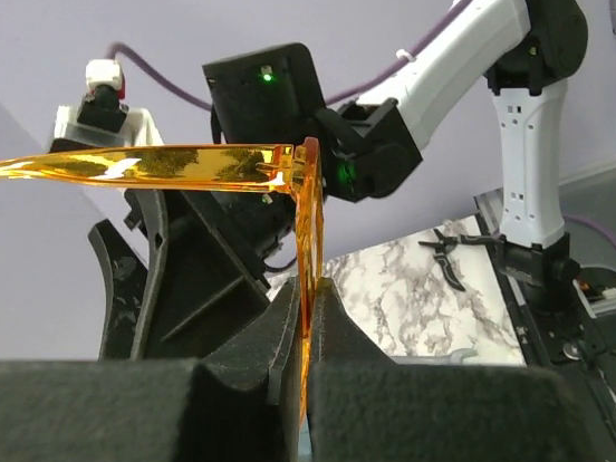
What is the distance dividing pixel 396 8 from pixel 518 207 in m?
0.378

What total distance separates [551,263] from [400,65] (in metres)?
0.334

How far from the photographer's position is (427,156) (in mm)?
828

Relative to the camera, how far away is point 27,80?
2.624 feet

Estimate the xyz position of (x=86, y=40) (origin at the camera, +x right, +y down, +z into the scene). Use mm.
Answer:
(-372, -320, 750)

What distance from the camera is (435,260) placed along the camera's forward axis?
799 mm

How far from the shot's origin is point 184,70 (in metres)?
0.765

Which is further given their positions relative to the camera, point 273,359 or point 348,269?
point 348,269

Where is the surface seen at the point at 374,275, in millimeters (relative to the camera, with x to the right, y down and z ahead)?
(130, 86, 848)

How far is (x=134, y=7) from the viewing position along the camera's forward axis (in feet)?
2.337

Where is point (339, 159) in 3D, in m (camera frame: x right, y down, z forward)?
(0.023, -0.052, 0.314)

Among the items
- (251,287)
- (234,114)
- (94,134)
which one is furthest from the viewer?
(234,114)

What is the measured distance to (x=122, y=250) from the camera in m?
0.280

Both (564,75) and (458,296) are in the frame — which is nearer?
(564,75)

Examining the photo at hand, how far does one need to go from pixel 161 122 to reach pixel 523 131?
64.3 cm

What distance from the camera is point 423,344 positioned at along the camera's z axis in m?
0.675

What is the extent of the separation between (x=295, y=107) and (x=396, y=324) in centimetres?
52.2

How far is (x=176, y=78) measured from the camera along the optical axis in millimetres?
774

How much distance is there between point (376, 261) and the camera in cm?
87.7

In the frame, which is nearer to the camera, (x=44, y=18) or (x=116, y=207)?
(x=44, y=18)

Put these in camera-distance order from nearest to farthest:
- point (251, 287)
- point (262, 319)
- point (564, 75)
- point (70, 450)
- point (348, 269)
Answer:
point (70, 450)
point (262, 319)
point (251, 287)
point (564, 75)
point (348, 269)

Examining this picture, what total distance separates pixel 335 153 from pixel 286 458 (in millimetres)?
252

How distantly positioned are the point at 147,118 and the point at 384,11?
0.544 m
